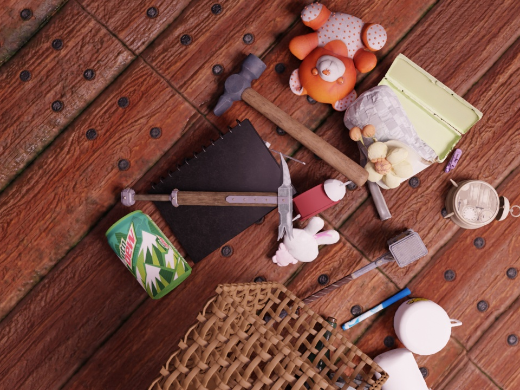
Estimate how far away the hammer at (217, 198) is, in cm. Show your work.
Edge pixels: (122, 204), (288, 166)
Physical size parallel to the image plane: about 29.8 cm
Apparent size = sqrt((288 - 122)^2 + (204 - 166)^2) = 170 px
Focal length: about 500 px
Distance = focal length * physical size / apparent size = 500 * 29.8 / 170 = 87.6 cm
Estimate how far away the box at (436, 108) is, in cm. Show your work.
Edge pixels: (381, 79), (460, 139)
Physical size parallel to the image plane: about 18.3 cm
Apparent size = sqrt((460 - 381)^2 + (139 - 79)^2) = 99 px
Distance = focal length * physical size / apparent size = 500 * 18.3 / 99 = 92.4 cm
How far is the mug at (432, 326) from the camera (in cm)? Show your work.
Edge pixels: (398, 307), (446, 344)
Physical size parallel to the image plane: about 10.8 cm
Apparent size = sqrt((446 - 398)^2 + (344 - 307)^2) = 61 px
Distance = focal length * physical size / apparent size = 500 * 10.8 / 61 = 88.5 cm
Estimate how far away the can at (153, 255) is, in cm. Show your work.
Edge pixels: (119, 219), (174, 288)
Physical size parallel to the image plane: about 15.5 cm
Apparent size = sqrt((174 - 119)^2 + (288 - 219)^2) = 88 px
Distance = focal length * physical size / apparent size = 500 * 15.5 / 88 = 88.1 cm
